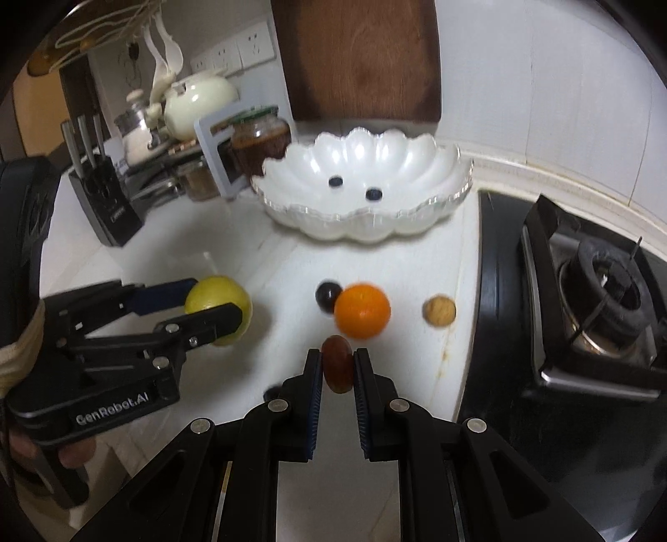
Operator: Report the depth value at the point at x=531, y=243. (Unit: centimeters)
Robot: 20.8 cm.
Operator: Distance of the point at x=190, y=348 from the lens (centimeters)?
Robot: 11.0 cm.
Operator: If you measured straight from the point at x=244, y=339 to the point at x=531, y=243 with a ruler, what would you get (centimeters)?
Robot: 30.2 cm.
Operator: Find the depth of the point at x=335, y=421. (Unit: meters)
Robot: 0.164 m.
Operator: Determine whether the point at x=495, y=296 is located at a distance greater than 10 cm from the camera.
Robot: Yes.
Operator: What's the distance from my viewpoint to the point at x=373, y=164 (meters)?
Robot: 0.392 m.
